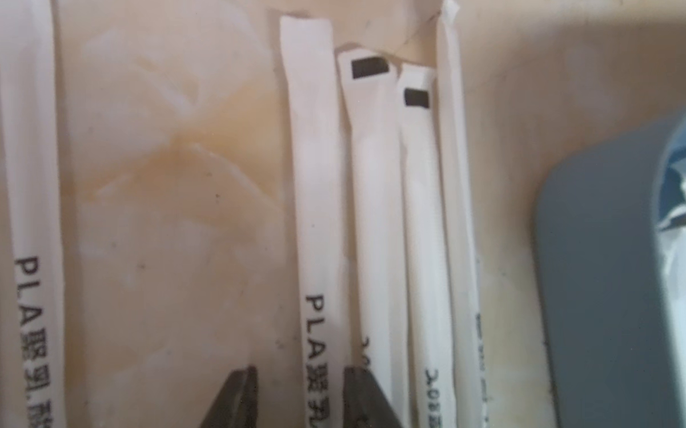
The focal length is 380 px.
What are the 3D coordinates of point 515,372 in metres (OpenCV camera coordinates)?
(0.046, 0.040, 0.117)

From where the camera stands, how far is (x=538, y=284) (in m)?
0.119

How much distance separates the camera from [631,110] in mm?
127

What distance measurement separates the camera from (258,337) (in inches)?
3.96

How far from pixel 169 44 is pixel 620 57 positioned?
135 mm

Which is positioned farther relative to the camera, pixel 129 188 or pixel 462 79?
pixel 462 79

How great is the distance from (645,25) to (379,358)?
127mm

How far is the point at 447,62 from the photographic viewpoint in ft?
0.370

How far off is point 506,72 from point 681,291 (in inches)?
2.96

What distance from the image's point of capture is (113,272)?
3.62 inches

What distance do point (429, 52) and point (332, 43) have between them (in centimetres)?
2.9

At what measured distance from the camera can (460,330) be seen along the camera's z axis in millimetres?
113

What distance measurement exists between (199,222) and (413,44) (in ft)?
0.249

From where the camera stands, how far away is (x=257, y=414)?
10.1 centimetres

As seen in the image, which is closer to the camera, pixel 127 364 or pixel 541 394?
pixel 127 364

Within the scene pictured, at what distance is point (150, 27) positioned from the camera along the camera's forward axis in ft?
0.305

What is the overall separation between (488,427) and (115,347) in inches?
3.92

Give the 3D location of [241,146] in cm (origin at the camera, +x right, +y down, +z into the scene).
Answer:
(-2.7, -1.7, 9.9)

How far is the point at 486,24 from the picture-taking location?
0.116 metres

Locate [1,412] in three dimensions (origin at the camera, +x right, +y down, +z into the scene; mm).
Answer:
(-80, 44, 86)
